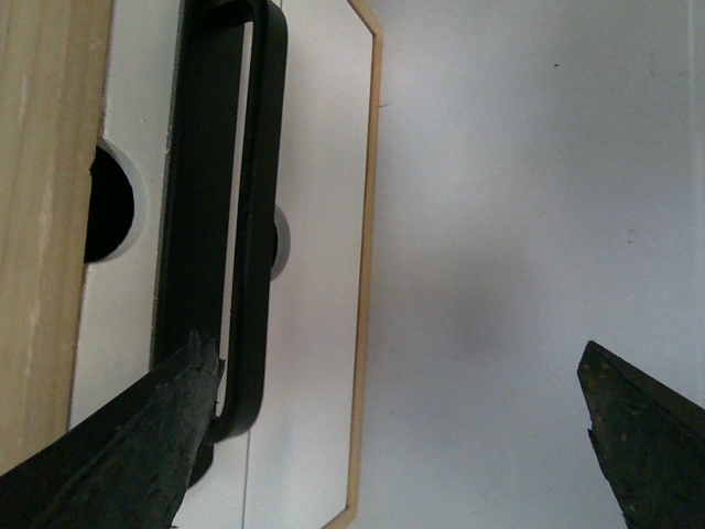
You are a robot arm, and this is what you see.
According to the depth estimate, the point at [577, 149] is 10.1 inches from the camera.
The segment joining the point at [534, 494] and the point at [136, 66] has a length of 11.4 inches.
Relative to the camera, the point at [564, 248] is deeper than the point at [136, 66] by 4.1 inches.
